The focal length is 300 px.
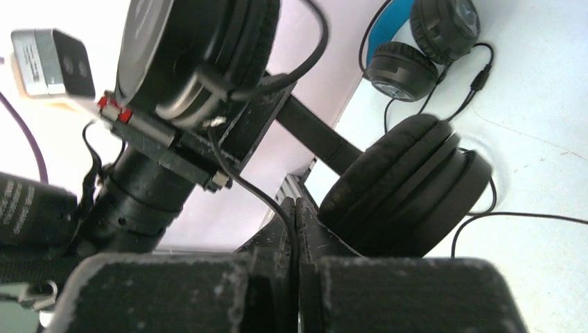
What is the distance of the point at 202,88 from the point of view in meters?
0.118

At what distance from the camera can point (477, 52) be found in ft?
1.333

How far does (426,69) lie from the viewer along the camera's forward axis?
1.307 ft

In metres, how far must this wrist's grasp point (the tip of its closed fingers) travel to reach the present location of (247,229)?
0.717

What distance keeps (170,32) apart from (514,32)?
428 mm

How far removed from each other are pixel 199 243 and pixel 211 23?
2.532 ft

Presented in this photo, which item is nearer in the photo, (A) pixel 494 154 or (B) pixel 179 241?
(A) pixel 494 154

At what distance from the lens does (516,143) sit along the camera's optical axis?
343 millimetres

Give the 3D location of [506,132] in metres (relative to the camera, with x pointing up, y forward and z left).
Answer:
(0.042, 0.355, -0.252)

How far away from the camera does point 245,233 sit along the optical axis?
2.764 ft

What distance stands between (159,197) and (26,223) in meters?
0.070

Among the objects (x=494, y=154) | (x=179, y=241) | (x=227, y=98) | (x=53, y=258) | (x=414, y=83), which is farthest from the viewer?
(x=179, y=241)

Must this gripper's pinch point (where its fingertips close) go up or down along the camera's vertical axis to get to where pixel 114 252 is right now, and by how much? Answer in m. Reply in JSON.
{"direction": "down", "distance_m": 0.041}

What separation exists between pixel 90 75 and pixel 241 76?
0.159 meters

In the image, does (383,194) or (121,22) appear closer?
(383,194)

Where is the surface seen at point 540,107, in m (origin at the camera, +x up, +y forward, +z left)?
(0.067, 0.331, -0.274)

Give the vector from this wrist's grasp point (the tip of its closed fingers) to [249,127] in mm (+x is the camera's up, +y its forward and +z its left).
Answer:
(47, 73, 34)

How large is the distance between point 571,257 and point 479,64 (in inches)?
9.97

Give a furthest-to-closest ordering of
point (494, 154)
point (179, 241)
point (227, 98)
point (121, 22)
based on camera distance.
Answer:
point (179, 241), point (121, 22), point (494, 154), point (227, 98)

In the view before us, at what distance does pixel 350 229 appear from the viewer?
0.425 ft

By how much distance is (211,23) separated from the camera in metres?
0.113

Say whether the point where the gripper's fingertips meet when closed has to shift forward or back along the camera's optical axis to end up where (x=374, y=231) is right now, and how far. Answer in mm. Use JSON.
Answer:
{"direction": "back", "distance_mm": 22}

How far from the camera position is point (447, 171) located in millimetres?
128

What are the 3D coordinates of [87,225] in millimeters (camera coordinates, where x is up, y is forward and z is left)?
(-40, 202, 143)

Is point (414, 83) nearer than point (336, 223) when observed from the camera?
No

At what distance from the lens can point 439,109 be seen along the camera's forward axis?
0.438 meters

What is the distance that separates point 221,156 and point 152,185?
50mm
